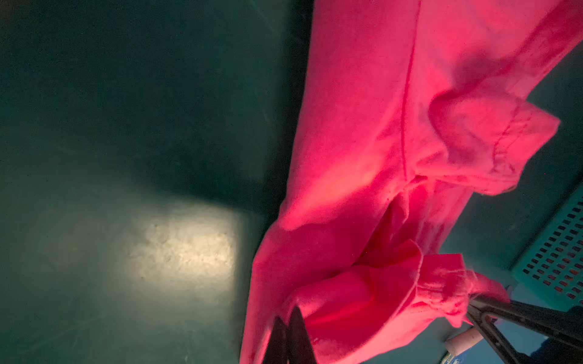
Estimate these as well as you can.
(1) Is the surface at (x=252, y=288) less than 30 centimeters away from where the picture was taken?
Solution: Yep.
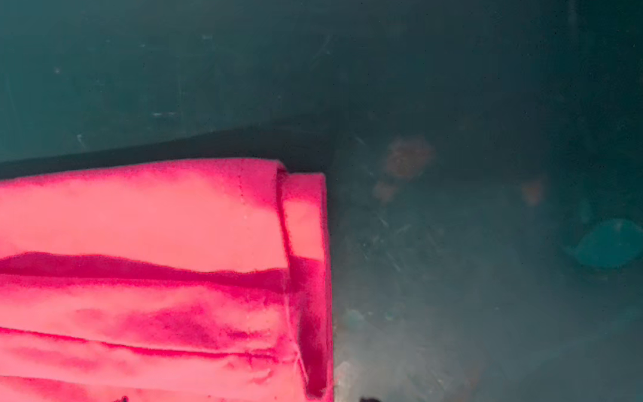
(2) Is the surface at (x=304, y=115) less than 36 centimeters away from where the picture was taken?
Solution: Yep.
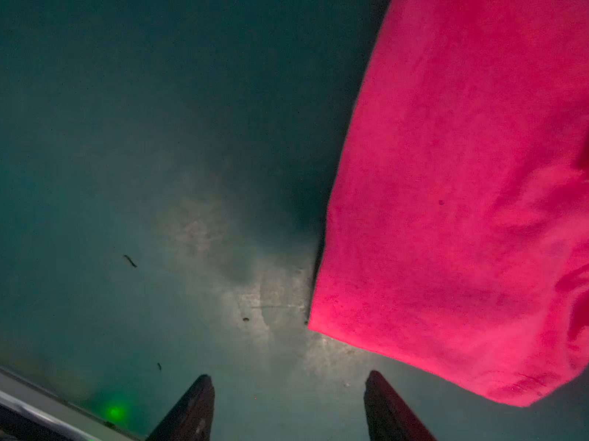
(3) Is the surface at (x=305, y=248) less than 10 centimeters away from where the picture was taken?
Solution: Nope.
